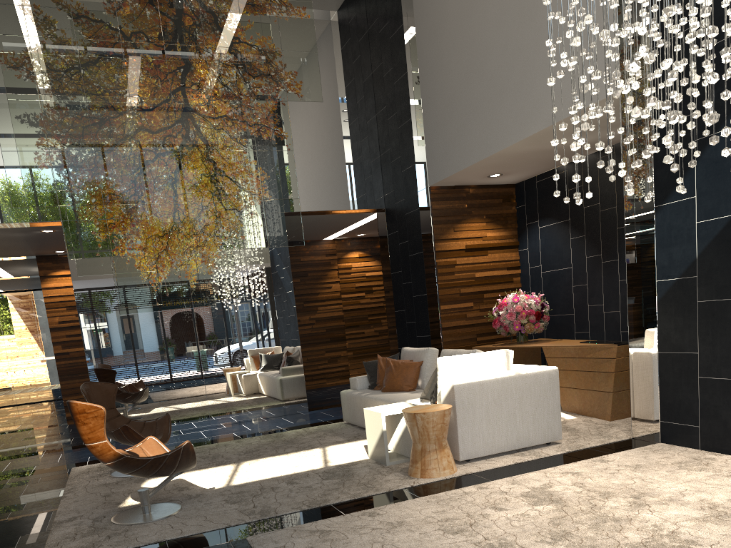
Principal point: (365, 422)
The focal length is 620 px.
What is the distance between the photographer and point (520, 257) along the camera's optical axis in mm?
8369

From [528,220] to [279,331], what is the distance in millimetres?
3670

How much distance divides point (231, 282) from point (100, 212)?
62.7 inches

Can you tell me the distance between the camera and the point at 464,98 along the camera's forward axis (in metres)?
6.77

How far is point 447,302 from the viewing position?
26.5ft

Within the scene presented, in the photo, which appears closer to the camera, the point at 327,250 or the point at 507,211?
the point at 507,211

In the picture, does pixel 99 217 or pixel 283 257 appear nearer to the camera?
pixel 99 217

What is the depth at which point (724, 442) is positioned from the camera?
4478mm

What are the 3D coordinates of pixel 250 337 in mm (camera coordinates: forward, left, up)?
(8518, 1586, 1162)

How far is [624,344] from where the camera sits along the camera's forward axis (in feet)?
19.8

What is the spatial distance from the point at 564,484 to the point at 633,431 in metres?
1.48

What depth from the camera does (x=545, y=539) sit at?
3.26 metres

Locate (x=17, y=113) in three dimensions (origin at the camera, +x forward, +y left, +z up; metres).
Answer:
(6.43, 3.63, 3.22)

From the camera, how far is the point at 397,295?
913 cm

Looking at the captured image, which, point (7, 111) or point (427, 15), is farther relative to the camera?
point (427, 15)

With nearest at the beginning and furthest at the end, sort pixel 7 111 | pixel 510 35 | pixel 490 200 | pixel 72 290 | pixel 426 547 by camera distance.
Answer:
1. pixel 426 547
2. pixel 510 35
3. pixel 7 111
4. pixel 490 200
5. pixel 72 290

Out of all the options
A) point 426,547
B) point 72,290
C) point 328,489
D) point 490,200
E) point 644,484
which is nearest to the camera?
point 426,547

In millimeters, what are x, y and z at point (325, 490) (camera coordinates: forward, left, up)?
(4656, 300, -520)

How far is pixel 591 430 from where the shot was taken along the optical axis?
18.8 ft

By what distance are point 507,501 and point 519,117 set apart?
4065 millimetres

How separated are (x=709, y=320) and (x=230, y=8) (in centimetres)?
628

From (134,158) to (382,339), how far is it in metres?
6.41

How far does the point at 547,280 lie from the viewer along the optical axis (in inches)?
312
